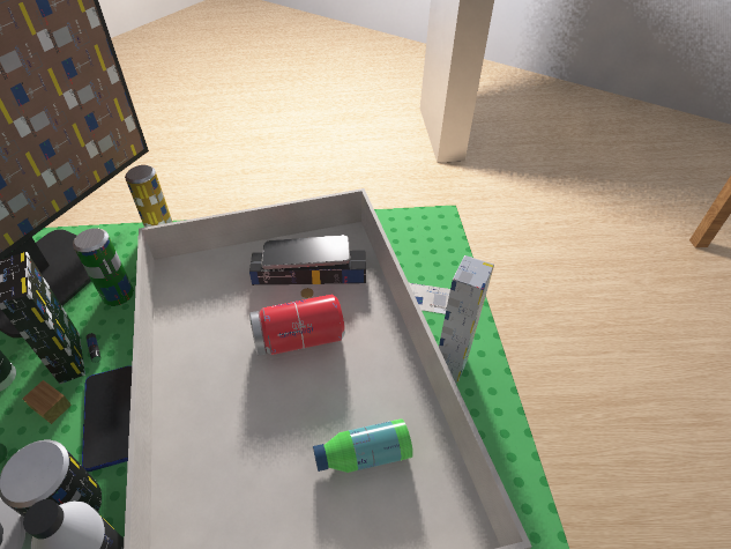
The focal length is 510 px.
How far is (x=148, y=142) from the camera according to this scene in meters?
2.392

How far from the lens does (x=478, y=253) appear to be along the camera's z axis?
6.197 feet

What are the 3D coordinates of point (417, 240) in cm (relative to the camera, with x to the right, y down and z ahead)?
(9.1, -6.0, 93.4)

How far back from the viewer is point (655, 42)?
2.462m

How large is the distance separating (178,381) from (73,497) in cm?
20.9

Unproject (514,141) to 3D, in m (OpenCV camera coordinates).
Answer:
(0.666, -0.601, 2.393)

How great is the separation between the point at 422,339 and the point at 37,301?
1.686ft

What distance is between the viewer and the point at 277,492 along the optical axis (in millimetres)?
616

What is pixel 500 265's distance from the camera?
6.071 ft

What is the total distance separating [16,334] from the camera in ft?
2.483

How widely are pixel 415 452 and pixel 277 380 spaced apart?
0.694ft

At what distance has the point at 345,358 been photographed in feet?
2.468

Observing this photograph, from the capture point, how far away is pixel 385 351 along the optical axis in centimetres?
76.3

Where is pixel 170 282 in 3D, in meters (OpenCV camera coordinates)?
(-0.337, 0.014, 0.849)

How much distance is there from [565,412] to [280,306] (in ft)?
3.427

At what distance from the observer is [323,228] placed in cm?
94.9
